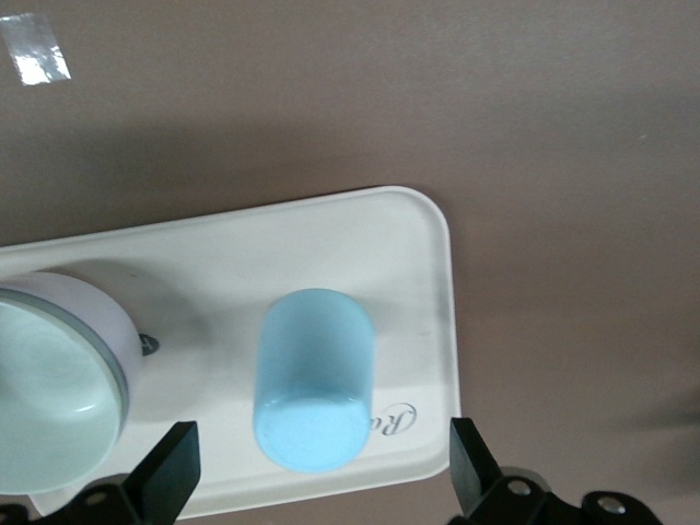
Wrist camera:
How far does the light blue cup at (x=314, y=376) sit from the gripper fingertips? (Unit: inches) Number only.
1.3
